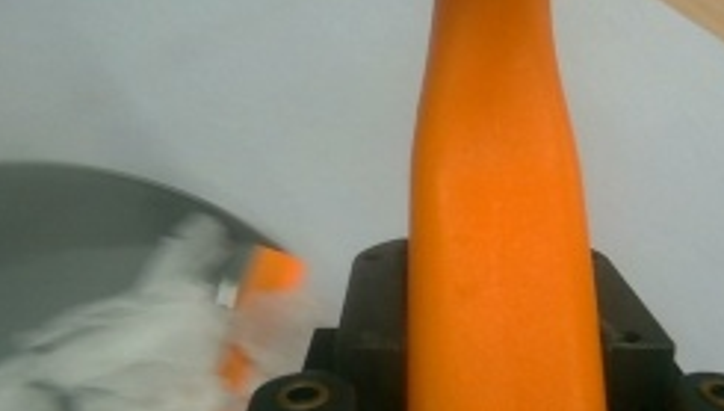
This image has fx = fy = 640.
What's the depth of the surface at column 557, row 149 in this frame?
8.4 cm
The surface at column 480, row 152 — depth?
8.5 cm
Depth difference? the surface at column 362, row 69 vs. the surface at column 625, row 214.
4.9 cm
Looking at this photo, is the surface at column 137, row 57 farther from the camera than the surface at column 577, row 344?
yep
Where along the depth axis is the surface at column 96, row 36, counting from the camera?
30.0 cm
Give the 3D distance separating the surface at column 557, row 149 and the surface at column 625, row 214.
16.9 cm
